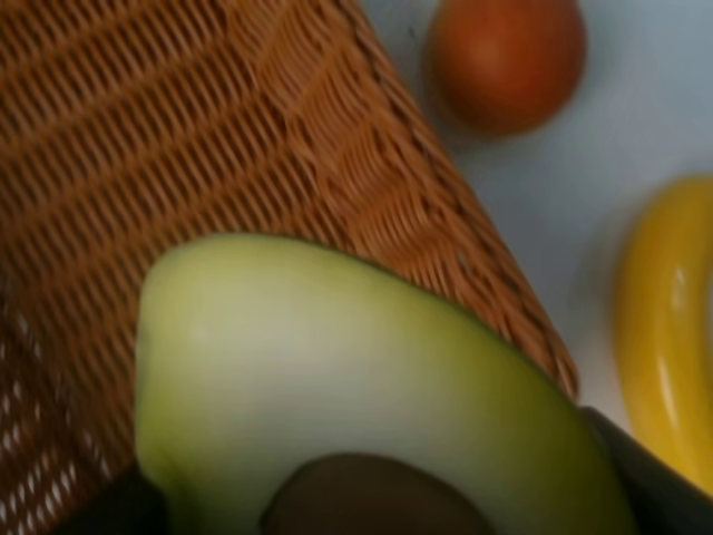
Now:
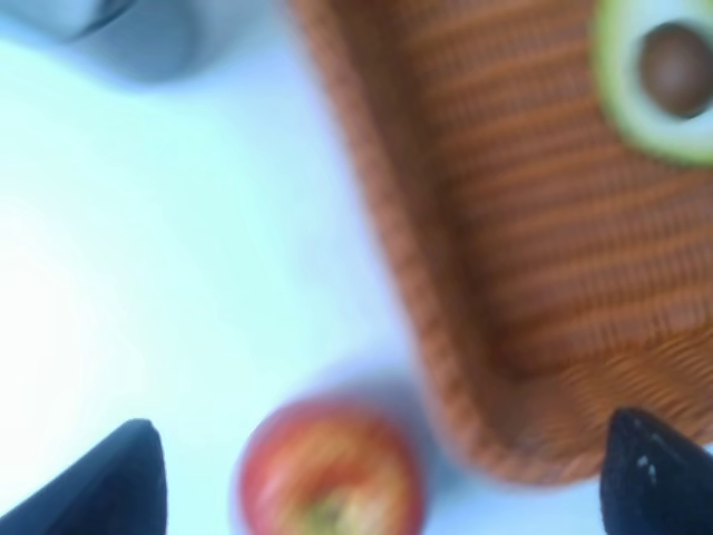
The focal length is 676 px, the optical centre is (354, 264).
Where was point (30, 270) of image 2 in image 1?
out of view
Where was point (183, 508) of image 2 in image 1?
out of view
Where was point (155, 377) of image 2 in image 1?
out of view
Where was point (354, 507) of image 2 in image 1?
out of view
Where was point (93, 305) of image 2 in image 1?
out of view
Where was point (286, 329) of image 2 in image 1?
out of view
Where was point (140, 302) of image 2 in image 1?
out of view
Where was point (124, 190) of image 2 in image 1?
out of view
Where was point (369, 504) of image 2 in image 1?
out of view
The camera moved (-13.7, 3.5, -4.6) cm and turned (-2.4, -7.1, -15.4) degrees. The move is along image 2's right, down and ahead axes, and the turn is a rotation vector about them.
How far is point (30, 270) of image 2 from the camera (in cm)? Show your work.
Same point in image 1: out of view, so can't triangulate
Depth by eye ≈ 32.5 cm
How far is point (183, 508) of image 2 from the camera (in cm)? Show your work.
Same point in image 1: out of view, so can't triangulate
Depth by eye ≈ 32.8 cm
